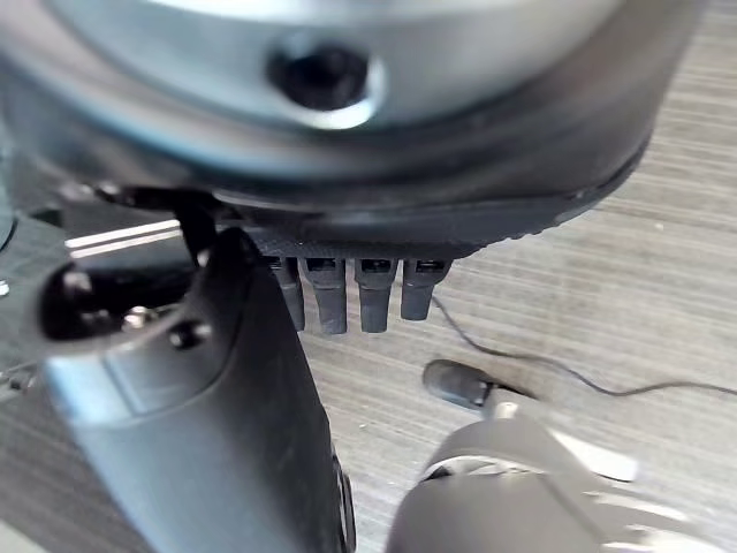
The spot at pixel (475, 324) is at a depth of 23.9 inches.
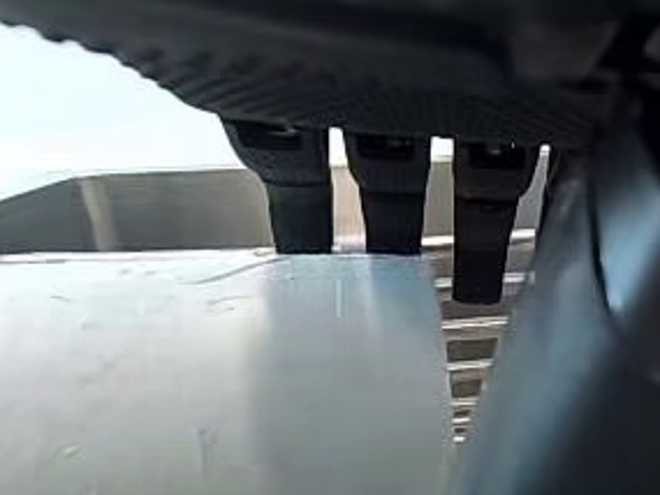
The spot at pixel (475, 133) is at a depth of 3.0 inches.
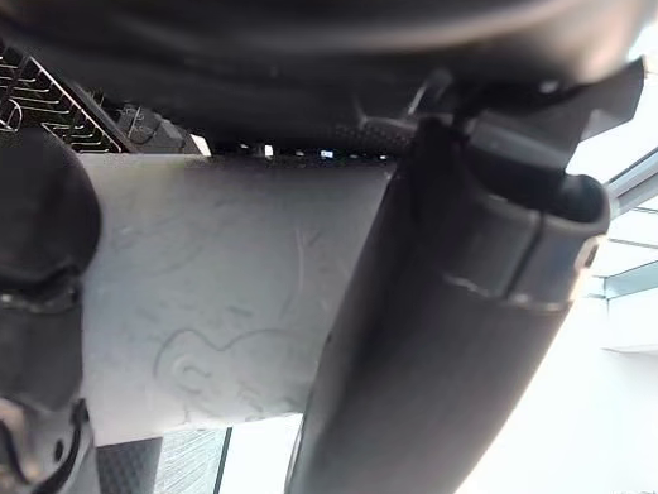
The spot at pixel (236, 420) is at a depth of 3.2 inches.
